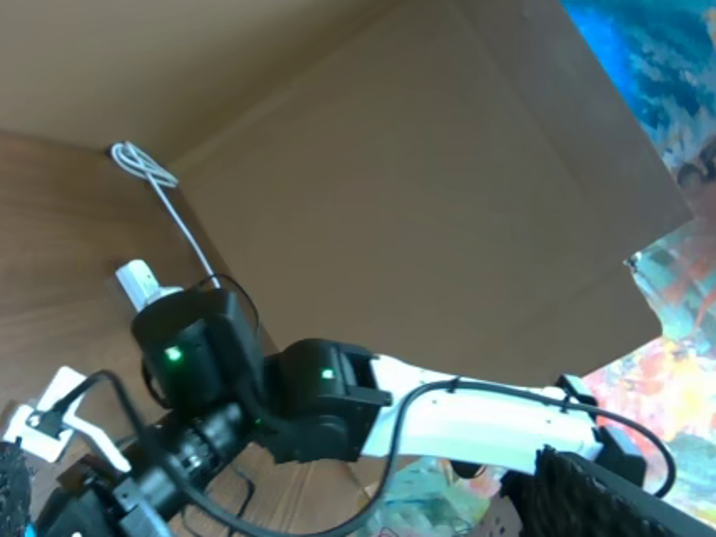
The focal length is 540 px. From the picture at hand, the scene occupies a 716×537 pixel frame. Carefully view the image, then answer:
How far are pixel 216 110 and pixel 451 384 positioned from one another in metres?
0.777

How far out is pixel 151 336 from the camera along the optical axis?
32.0 centimetres

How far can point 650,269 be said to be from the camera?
103.80 inches

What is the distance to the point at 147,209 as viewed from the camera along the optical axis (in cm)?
88.5

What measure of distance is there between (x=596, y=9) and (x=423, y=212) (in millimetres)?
1994

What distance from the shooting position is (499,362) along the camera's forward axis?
1074 millimetres

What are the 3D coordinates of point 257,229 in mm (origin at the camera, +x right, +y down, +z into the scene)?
(-204, -79, 1077)

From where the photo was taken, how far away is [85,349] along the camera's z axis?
21.64 inches

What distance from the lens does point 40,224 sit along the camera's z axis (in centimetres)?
59.1

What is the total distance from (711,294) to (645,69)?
1.044m

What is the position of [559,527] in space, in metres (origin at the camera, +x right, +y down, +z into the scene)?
(0.034, 0.044, 0.095)

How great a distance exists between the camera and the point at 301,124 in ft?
3.439

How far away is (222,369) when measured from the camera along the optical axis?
347 mm

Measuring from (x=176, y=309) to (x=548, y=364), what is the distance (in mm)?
884

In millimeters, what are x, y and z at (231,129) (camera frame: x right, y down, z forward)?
(-253, -276, 1055)

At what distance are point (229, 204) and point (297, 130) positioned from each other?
0.199 m

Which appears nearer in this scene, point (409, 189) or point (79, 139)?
point (79, 139)

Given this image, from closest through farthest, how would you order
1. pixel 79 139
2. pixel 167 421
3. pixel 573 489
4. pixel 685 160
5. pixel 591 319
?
1. pixel 573 489
2. pixel 167 421
3. pixel 79 139
4. pixel 591 319
5. pixel 685 160

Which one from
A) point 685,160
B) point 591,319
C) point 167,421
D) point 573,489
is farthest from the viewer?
point 685,160

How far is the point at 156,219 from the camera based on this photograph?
89.3 cm

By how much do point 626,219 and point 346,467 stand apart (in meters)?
0.714

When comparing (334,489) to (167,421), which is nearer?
(167,421)

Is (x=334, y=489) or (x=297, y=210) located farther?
(x=297, y=210)
